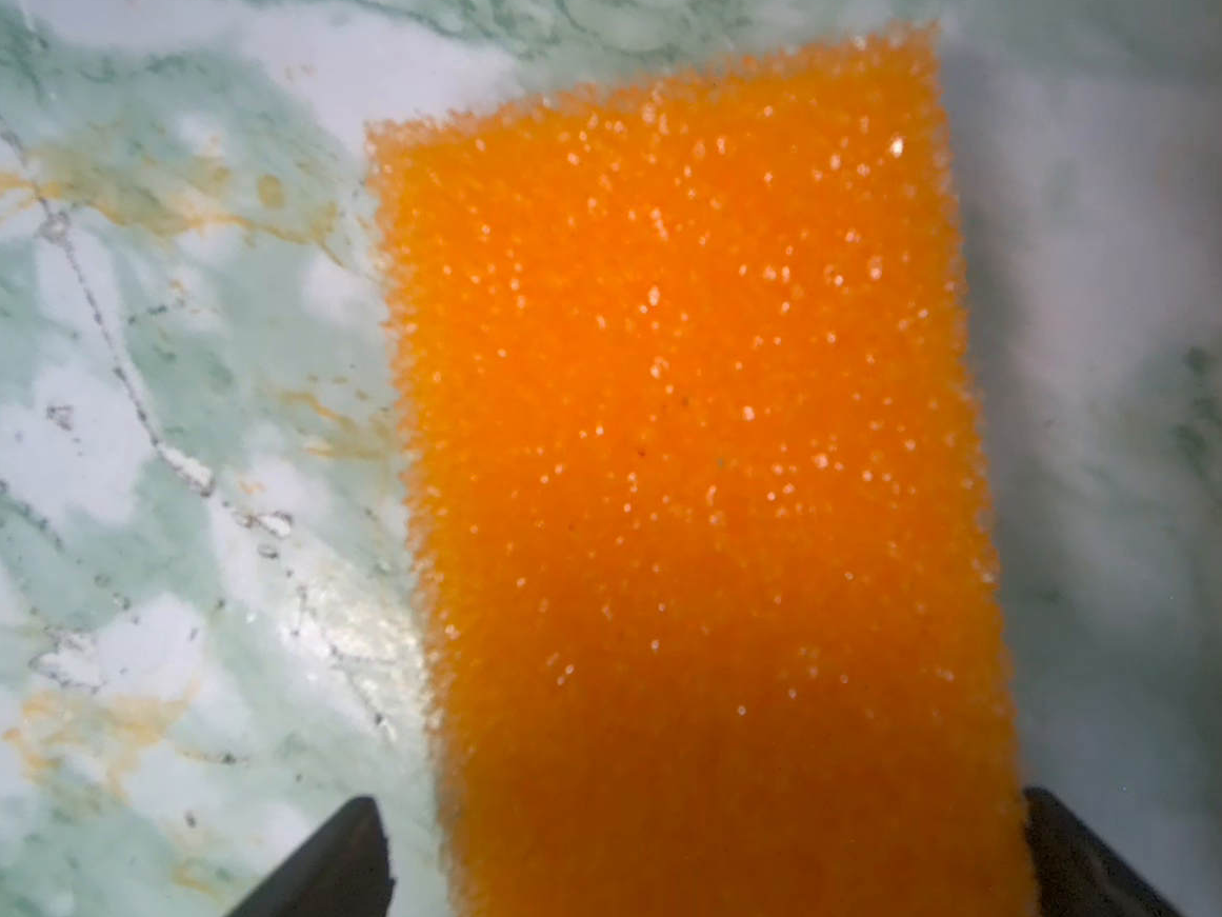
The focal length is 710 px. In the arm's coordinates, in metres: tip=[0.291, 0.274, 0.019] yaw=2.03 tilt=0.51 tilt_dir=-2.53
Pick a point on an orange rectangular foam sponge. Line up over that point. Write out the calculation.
Orange rectangular foam sponge: pixel (718, 669)
Going straight down, the gripper lands at: (677, 838)
Offset right in the picture ≈ 0.006 m
Offset up in the picture ≈ 0.025 m
Picture right, in the arm's axes = (cos(yaw), sin(yaw)) = (cos(2.03), sin(2.03)) = (-0.443, 0.896)
Picture up, in the arm's axes = (-sin(yaw), cos(yaw)) = (-0.896, -0.443)
Move = offset right × picture right + offset up × picture up = 0.006 × (-0.443, 0.896) + 0.025 × (-0.896, -0.443) = (-0.025, -0.006) m
New position = tip + move = (0.291, 0.274) + (-0.025, -0.006) = (0.266, 0.268) m
Distance to move = √((-0.025)² + (-0.006)²) = 0.026 m
Lined up before moving (within 0.02 m)? 0.026 ≥ 0.02, so no
